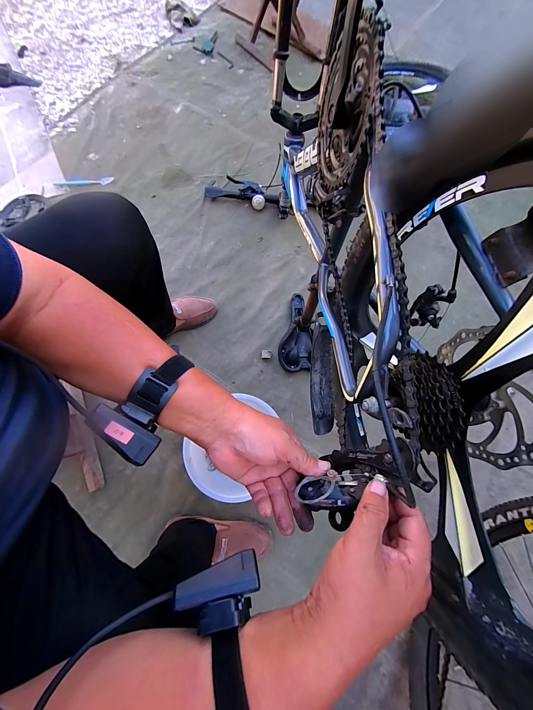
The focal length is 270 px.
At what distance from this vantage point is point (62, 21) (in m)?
1.400

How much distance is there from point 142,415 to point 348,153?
0.423m

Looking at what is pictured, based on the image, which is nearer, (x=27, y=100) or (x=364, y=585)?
(x=364, y=585)

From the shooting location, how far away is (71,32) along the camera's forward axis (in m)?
1.384

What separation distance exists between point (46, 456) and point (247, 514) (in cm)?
51.9

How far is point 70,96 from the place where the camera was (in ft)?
3.931

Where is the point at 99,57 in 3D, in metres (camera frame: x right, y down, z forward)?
(-0.814, -1.451, 1.309)

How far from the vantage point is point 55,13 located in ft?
4.632

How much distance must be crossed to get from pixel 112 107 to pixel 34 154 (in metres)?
0.379

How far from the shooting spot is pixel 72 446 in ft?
2.172

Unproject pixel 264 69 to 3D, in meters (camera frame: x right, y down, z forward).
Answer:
(-0.011, -1.258, 1.182)

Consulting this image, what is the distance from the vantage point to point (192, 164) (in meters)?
1.062

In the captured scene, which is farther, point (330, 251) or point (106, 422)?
point (330, 251)

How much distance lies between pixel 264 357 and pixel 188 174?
80.5 centimetres

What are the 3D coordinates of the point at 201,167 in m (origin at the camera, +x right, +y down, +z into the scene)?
(-0.254, -0.735, 1.052)

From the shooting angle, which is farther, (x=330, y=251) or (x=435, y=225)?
(x=435, y=225)

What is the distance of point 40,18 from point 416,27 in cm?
188.0

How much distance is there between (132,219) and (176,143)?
944 mm

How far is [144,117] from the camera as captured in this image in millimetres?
1136

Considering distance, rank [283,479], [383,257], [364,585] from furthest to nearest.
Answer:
[283,479]
[383,257]
[364,585]

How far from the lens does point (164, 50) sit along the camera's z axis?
1279mm

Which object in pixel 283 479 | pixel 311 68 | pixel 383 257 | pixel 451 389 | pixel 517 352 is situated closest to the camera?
pixel 517 352

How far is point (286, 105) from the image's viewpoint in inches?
27.44
